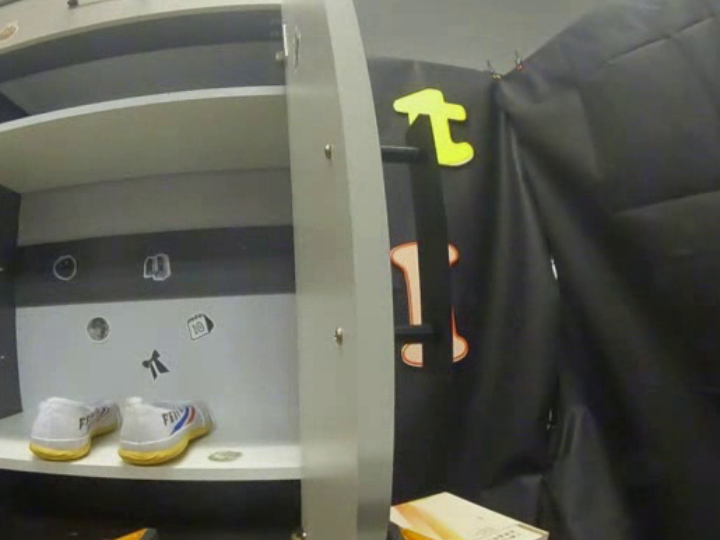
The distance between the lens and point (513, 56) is 1.149 metres.
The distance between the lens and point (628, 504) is 0.702 metres.
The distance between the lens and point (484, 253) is 1.050 metres.
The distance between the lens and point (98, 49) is 0.477 metres.
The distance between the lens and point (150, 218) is 0.644 metres.
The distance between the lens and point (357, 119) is 0.182 metres.
